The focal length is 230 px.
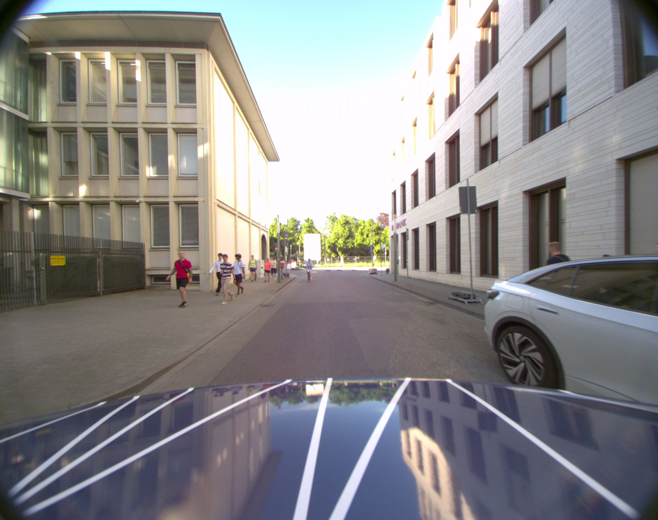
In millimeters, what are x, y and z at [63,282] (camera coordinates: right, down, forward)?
(-8239, 606, 7135)

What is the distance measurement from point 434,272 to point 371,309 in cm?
820

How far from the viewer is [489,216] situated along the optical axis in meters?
9.95

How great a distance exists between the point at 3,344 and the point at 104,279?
196 inches

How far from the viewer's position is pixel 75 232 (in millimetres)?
10623

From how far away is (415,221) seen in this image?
54.0 feet

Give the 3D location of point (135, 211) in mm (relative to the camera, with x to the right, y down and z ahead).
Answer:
(-9002, -2373, 10696)

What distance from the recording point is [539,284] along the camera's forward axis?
2.79 meters

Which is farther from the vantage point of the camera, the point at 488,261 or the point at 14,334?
the point at 488,261

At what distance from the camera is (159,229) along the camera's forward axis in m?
13.2

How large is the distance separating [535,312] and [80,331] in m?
8.40

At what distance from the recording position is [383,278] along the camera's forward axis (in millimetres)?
18298

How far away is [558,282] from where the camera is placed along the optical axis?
2.54 meters

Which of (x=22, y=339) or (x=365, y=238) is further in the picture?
(x=365, y=238)

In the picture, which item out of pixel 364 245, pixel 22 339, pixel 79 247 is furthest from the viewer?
pixel 364 245

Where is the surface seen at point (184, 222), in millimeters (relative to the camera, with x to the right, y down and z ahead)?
(-9269, -2561, 14736)

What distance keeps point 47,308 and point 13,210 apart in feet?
20.2

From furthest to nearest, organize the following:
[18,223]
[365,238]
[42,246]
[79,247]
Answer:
1. [365,238]
2. [18,223]
3. [79,247]
4. [42,246]

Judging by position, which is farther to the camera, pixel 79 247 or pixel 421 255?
pixel 421 255

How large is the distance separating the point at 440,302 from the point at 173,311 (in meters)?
9.13

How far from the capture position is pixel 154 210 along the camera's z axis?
10.7m

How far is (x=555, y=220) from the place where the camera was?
6.92 meters

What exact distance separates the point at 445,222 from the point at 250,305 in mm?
10702
